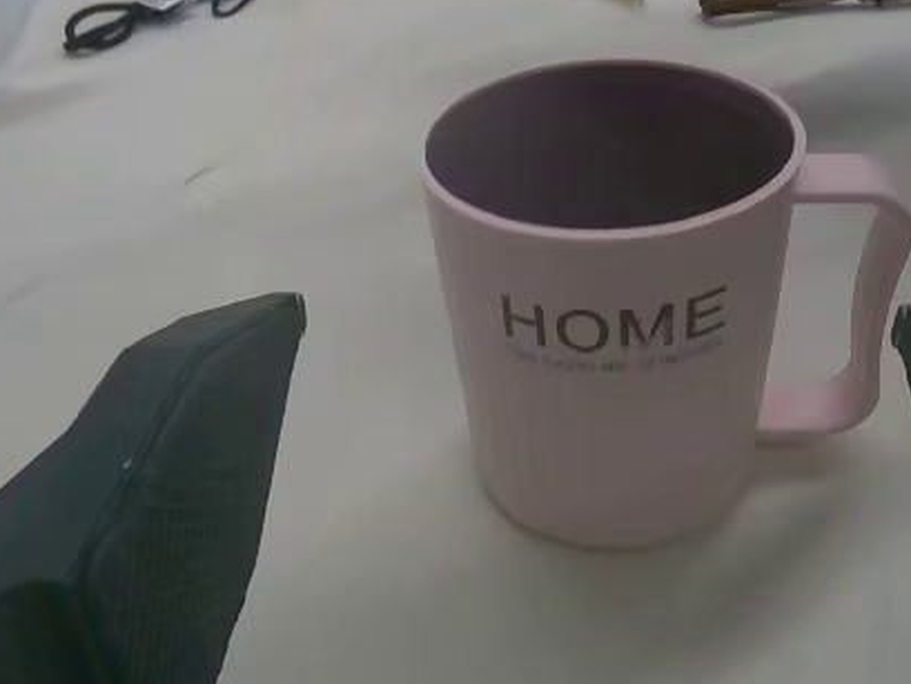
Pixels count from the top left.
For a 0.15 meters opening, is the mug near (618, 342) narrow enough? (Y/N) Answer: Y
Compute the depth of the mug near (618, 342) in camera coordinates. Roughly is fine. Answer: Depth: 0.16 meters.
